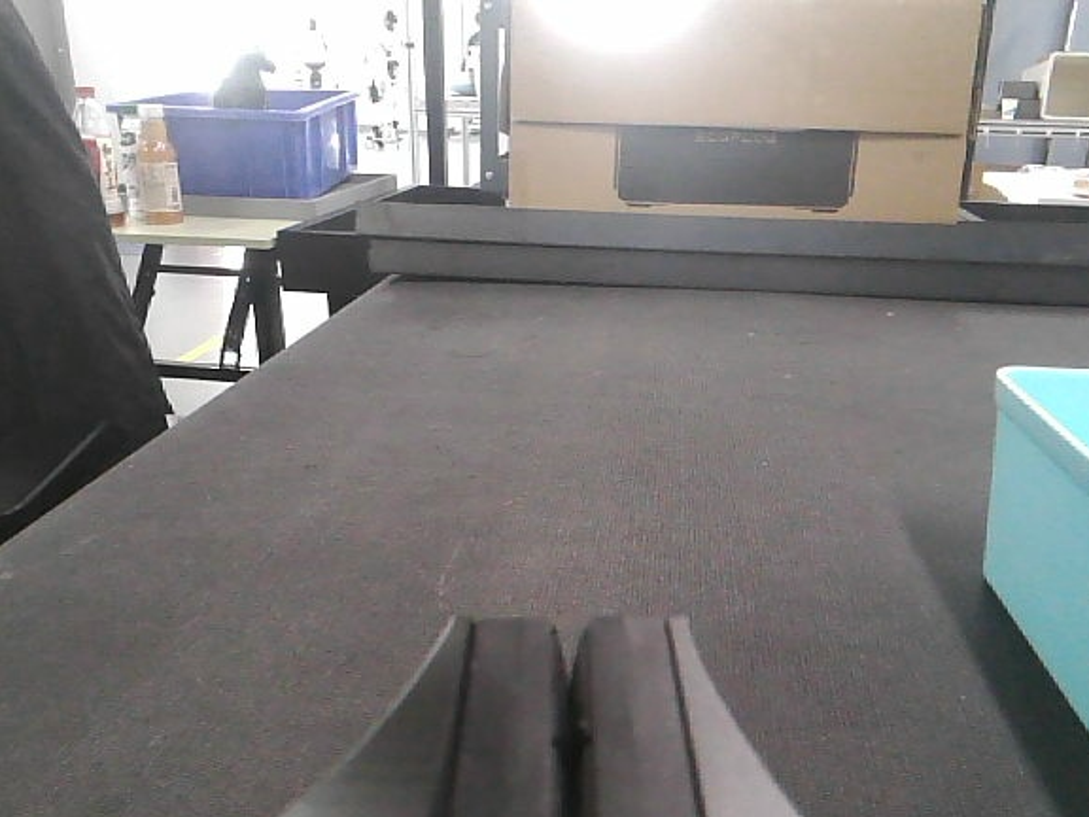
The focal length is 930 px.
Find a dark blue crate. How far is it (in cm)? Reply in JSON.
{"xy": [254, 142], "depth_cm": 141.9}
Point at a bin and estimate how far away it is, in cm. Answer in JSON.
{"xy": [1088, 570], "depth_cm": 34.2}
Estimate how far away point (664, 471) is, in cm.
55.7
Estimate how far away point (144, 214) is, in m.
1.377
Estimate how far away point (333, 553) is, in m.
0.457
